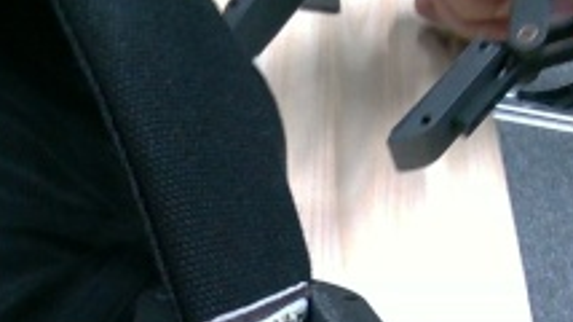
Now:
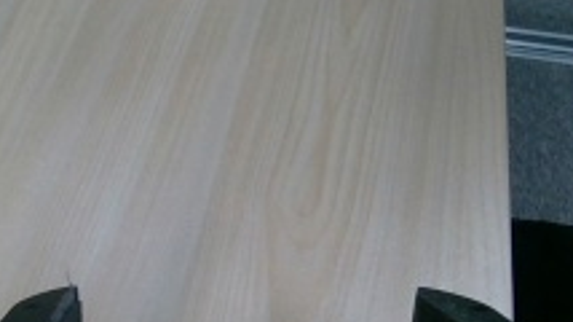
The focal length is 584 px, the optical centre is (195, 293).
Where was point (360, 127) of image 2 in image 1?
out of view
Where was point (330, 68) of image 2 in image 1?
out of view
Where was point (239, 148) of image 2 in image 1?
out of view
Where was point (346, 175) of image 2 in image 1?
out of view
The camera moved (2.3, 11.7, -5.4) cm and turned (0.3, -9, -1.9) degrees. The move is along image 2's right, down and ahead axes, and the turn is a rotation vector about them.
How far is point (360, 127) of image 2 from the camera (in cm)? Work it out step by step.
In image 1: out of view, so can't triangulate
Depth ≈ 22.8 cm
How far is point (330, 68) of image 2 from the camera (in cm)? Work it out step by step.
In image 1: out of view, so can't triangulate
Depth ≈ 24.5 cm
